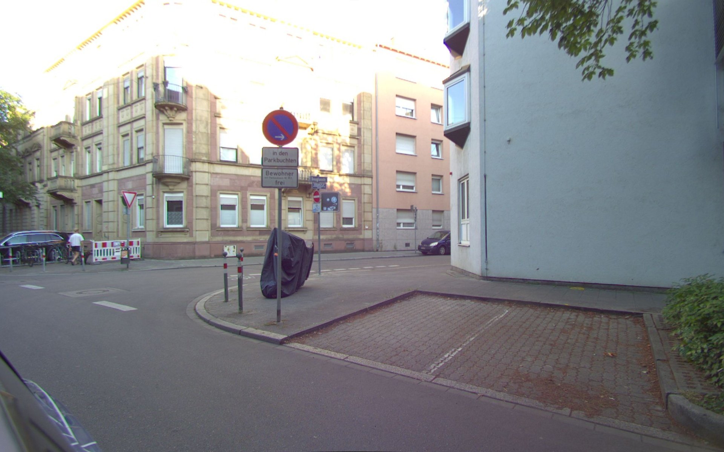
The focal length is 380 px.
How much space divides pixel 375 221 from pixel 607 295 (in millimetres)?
18748

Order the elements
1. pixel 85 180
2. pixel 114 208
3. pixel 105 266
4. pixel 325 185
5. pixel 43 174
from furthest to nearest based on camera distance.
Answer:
1. pixel 43 174
2. pixel 85 180
3. pixel 114 208
4. pixel 105 266
5. pixel 325 185

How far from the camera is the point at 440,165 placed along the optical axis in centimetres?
2977

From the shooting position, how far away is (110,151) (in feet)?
74.5

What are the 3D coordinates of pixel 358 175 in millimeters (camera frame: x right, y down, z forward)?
(109, -3225, 25525)

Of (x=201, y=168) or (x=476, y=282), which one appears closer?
(x=476, y=282)

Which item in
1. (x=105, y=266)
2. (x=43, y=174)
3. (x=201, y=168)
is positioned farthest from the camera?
(x=43, y=174)

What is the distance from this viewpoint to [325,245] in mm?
24175

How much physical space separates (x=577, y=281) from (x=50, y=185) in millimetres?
31398

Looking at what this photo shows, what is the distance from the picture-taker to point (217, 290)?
394 inches

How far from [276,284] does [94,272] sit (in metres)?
11.9

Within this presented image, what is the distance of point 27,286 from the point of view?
10.9 metres

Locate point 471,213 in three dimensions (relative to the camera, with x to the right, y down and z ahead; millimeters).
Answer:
(3360, -336, 10929)

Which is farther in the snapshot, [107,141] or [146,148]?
[107,141]

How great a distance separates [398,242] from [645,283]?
19.5m

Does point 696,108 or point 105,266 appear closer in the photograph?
point 696,108

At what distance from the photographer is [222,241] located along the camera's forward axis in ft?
67.7

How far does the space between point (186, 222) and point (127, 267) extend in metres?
4.02

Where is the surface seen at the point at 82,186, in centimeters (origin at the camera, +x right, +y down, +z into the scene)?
(-1860, -251, 2549)

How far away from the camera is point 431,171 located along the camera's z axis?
95.7ft

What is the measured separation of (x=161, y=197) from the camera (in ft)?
64.8

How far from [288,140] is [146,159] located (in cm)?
1750

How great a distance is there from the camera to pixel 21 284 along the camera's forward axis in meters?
11.6
